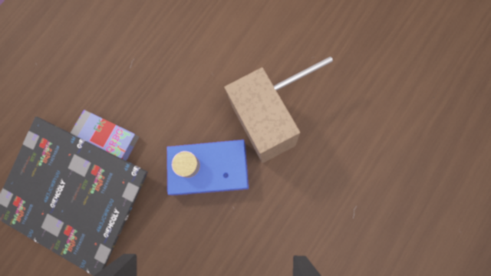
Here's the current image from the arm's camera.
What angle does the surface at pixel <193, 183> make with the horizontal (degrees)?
0
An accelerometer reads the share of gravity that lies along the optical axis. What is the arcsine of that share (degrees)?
76
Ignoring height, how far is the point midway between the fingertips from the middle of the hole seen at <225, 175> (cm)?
6
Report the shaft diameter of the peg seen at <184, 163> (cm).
2
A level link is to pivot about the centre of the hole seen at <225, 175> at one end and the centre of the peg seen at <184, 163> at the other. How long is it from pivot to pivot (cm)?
4
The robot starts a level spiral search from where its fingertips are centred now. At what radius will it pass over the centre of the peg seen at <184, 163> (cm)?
9
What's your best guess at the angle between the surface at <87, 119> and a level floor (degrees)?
0
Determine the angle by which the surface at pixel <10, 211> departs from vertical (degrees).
80
